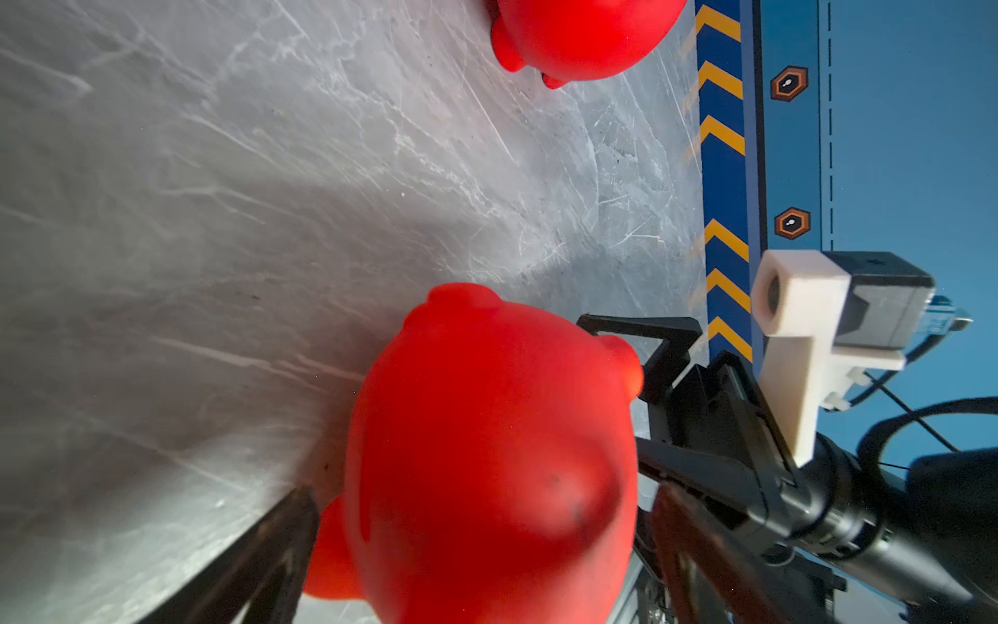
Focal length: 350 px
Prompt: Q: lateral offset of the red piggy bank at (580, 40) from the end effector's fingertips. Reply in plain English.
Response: 1.8 inches to the right.

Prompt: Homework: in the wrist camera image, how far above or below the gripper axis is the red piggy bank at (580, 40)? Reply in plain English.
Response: A correction of 4.8 inches up.

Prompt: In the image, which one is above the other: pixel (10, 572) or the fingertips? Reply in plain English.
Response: In the image, the fingertips are above pixel (10, 572).

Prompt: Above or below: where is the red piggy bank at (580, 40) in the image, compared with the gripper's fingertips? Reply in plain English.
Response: In the image, the red piggy bank at (580, 40) is above the gripper's fingertips.

